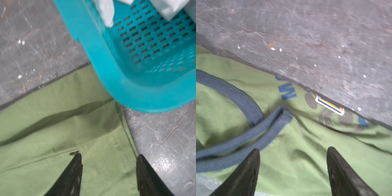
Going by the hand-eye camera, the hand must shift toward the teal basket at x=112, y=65 up.
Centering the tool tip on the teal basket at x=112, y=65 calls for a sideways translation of 0.002 m to the right.
